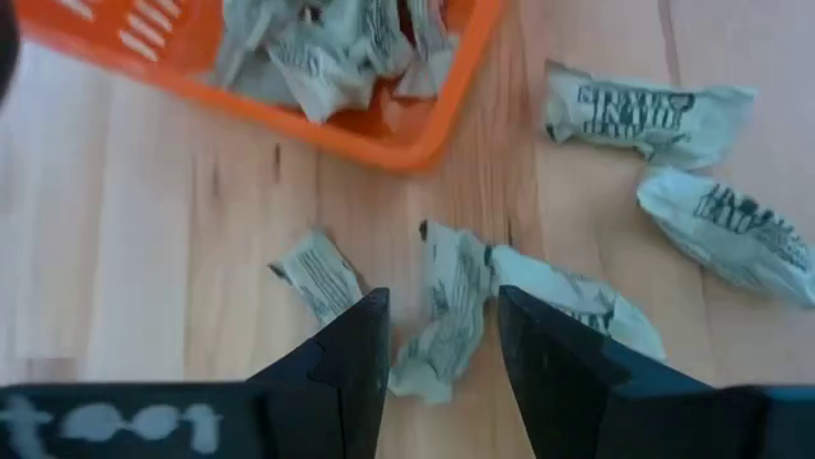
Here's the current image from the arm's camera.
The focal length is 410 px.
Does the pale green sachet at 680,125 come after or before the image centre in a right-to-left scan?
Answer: Before
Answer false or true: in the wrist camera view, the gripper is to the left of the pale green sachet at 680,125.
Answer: True
